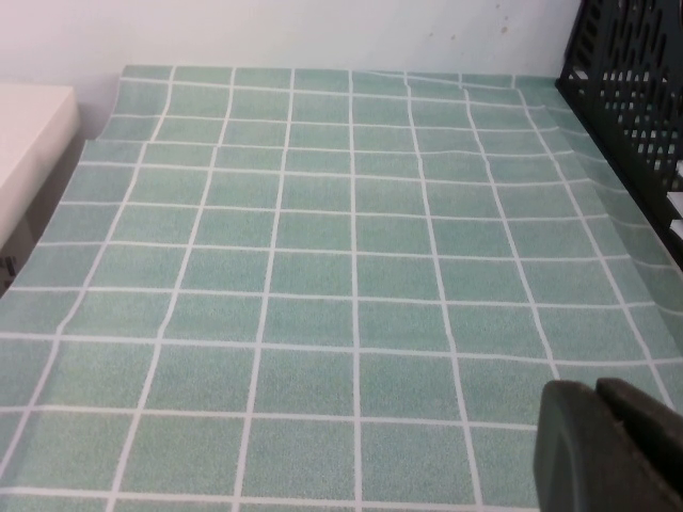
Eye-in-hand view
Depth comparison of the spot at pixel (52, 402) and the pale ledge at (28, 138): the farther is the pale ledge at (28, 138).
The distance between the camera and the spot at pixel (469, 112) comes out to 21 inches.
Comparing the spot at pixel (399, 315) with the spot at pixel (88, 107), the nearer to the camera is the spot at pixel (399, 315).
The spot at pixel (311, 47) lies at roughly 22 inches from the camera.
The spot at pixel (529, 381) appears at a camera distance of 12 inches.
The depth of the spot at pixel (470, 209) is 17 inches.
